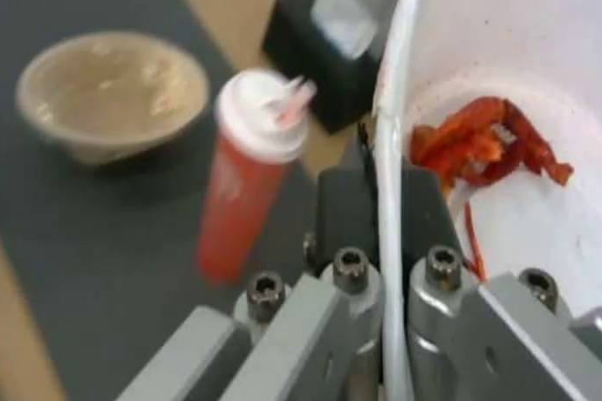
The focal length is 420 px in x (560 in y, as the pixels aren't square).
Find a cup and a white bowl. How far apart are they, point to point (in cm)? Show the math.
Cup: at (259, 108), depth ≈ 40.3 cm
White bowl: at (108, 95), depth ≈ 54.0 cm
Gap in the image plane ≈ 21.9 cm
Depth gap = 54.0 − 40.3 = 13.7 cm
Straight-line distance = √(gap in the image plane² + depth gap²) = √(21.9² + 13.7²) = 25.8 cm
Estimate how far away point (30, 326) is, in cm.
40.1
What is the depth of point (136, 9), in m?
0.688
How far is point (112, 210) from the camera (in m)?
0.496
